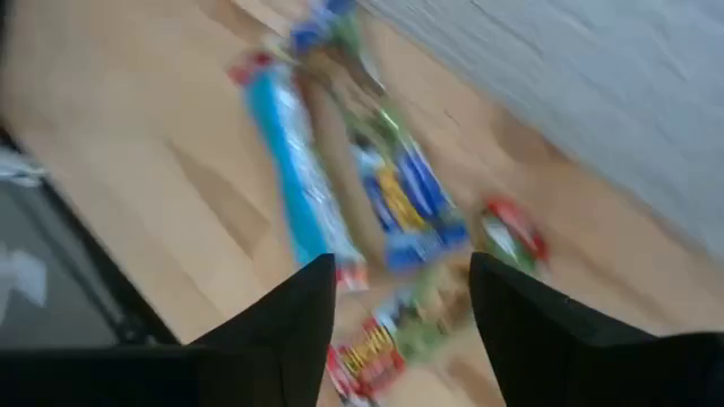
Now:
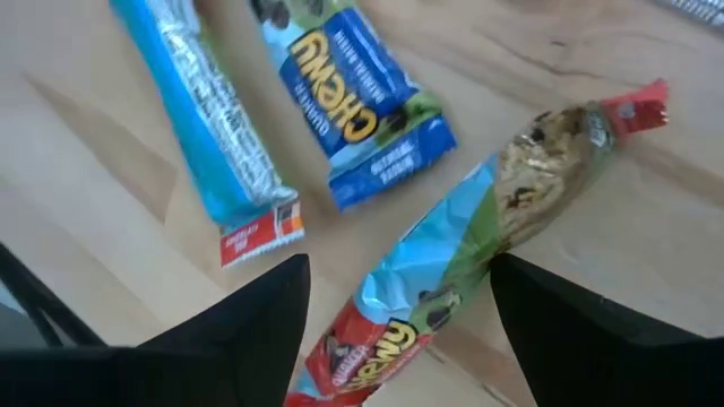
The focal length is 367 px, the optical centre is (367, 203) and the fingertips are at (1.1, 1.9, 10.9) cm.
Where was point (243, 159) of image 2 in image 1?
[330, 229]
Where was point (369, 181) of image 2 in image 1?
[412, 256]
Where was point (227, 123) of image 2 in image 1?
[323, 205]
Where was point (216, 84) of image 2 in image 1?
[319, 179]
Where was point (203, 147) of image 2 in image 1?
[304, 218]
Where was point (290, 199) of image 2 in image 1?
[358, 260]
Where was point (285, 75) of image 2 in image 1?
[366, 182]
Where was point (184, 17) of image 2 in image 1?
[302, 131]
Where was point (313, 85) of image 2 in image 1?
[385, 194]
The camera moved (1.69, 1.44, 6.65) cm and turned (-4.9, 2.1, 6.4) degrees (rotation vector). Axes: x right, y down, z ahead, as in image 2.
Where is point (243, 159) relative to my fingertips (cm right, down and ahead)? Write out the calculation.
In image 1: (330, 229)
Lens distortion: small
Corrected for the turn = (330, 229) rotated by (4.9, -2.1, -6.4) degrees = (318, 202)
Shift in x = 318 - 243 = 75 px
Pixels from centre = 318 - 367 = -49 px
Depth = (focal length * move right - pixels from centre * move ahead) / shift = (367 * 1.69 - (-49) * 6.65) / 75 = (620.23 - (-325.85)) / 75 = 946.08 / 75 = 12.6 cm
Right of the camera = (x - centre x) * depth / focal length = (243 - 367) * 12.6 / 367 = -4.3 cm
Down from the camera = (y - centre y) * depth / focal length = (159 - 203) * 12.6 / 367 = -1.5 cm
From the fingertips = (right, down, depth) - fingertips = (-4.3, -1.5, 12.6) - (1.1, 1.9, 10.9) = (-5.4, -3.4, 1.7) cm
Between the fingers? no
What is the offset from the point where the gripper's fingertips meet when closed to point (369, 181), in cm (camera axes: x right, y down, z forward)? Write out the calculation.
In image 1: (412, 256)
Lens distortion: small
Corrected for the turn = (412, 256) rotated by (4.9, -2.1, -6.4) degrees = (402, 220)
Shift in y = 220 - 181 = 39 px
Pixels from centre = 220 - 203 = 17 px
Depth = (focal length * move down - pixels from centre * move ahead) / shift = (367 * 1.44 - 17 * 6.65) / 39 = (528.48 - 113.05) / 39 = 415.43 / 39 = 10.7 cm
Right of the camera = (x - centre x) * depth / focal length = (369 - 367) * 10.7 / 367 = 0.1 cm
Down from the camera = (y - centre y) * depth / focal length = (181 - 203) * 10.7 / 367 = -0.6 cm
From the fingertips = (right, down, depth) - fingertips = (0.1, -0.6, 10.7) - (1.1, 1.9, 10.9) = (-1.0, -2.5, -0.2) cm
Between the fingers? no
